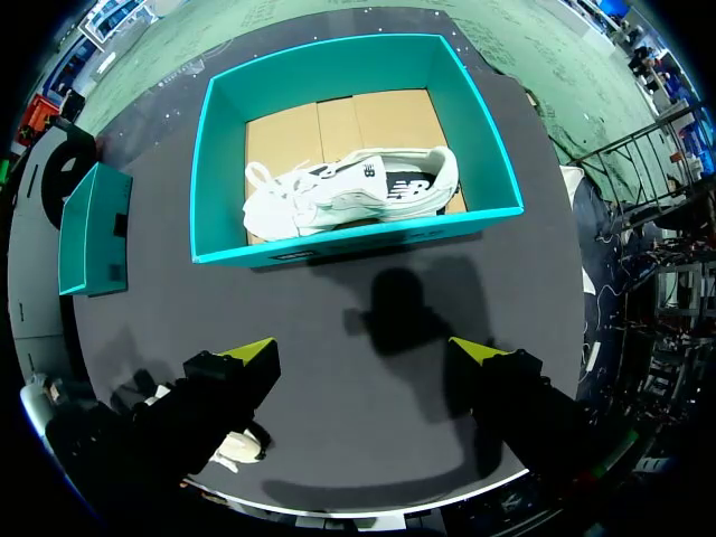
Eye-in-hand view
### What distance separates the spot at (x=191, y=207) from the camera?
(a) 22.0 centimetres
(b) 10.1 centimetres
(a)

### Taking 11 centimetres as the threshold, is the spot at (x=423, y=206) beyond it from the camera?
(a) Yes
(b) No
(a)

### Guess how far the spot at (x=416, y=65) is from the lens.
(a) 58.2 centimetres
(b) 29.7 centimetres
(b)

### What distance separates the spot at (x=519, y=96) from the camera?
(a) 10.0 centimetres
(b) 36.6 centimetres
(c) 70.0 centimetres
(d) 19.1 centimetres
(b)

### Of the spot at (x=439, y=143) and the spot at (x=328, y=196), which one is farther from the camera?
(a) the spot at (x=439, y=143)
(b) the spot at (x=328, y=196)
(a)

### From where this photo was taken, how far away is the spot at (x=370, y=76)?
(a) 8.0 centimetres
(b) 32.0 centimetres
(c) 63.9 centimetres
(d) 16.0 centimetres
(b)

